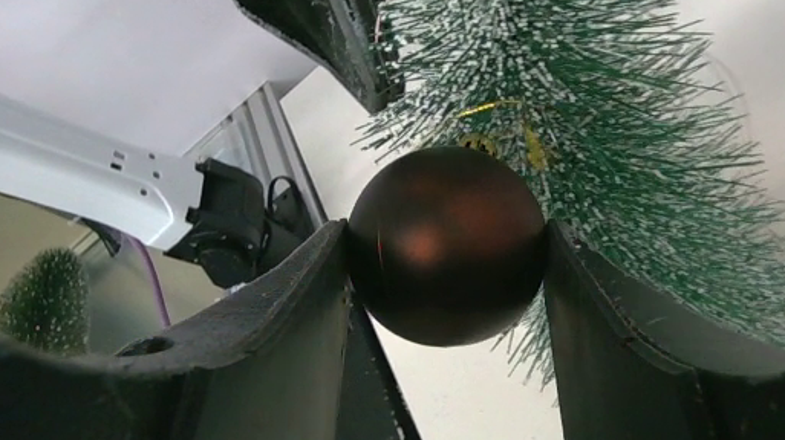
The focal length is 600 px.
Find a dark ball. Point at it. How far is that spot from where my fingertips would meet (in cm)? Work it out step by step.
Where the fingertips would meet: pixel (448, 235), depth ≈ 14.9 cm
Dark ball: pixel (444, 225), depth ≈ 12.8 cm
Forward = object depth − fingertip depth = 12.8 − 14.9 = -2.1 cm
Right of the fingertips ≈ -0.1 cm
Down from the fingertips ≈ -0.4 cm
Distance = √(forward² + right² + down²) = √((-2.1)² + (-0.1)² + (-0.4)²) = 2.1 cm
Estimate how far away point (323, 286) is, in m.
0.108
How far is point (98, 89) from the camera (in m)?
0.728
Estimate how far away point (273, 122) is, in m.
0.750
